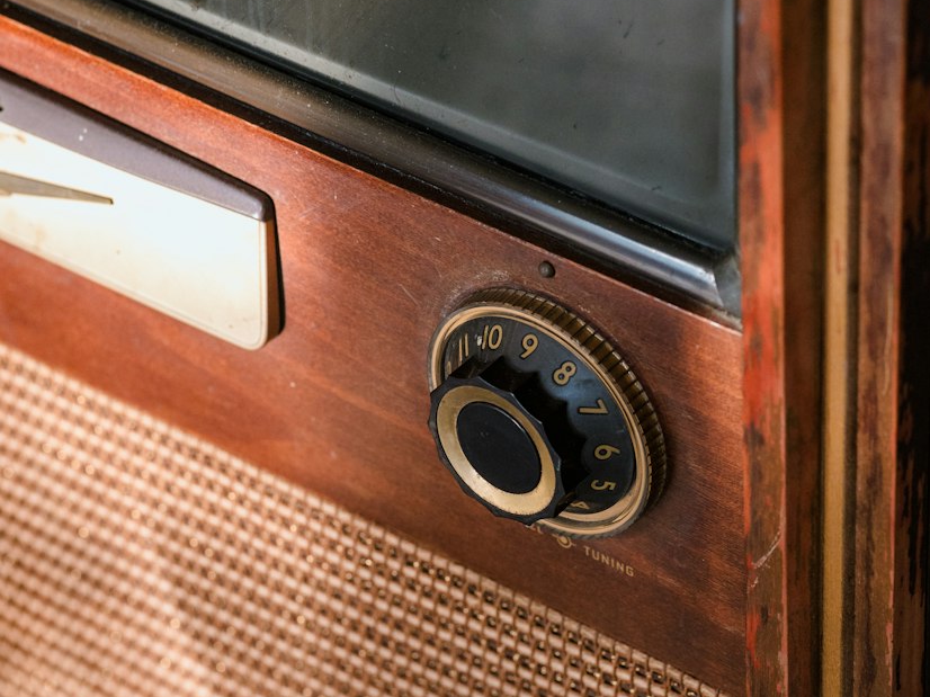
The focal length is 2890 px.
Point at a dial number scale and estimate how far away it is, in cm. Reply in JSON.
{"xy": [543, 416], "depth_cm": 65.0}
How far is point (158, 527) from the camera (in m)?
0.818
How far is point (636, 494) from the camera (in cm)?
65.6
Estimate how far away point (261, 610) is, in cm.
80.4
